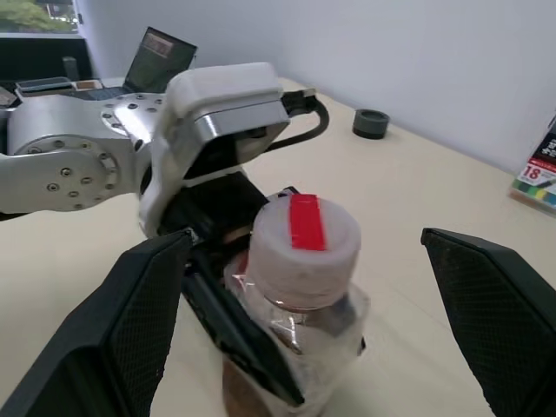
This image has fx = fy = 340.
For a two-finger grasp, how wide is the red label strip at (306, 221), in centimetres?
1.1 centimetres
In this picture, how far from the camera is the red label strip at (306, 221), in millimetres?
125 millimetres
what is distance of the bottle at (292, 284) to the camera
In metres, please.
0.118 metres
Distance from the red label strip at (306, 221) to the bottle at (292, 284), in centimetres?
2.3 centimetres
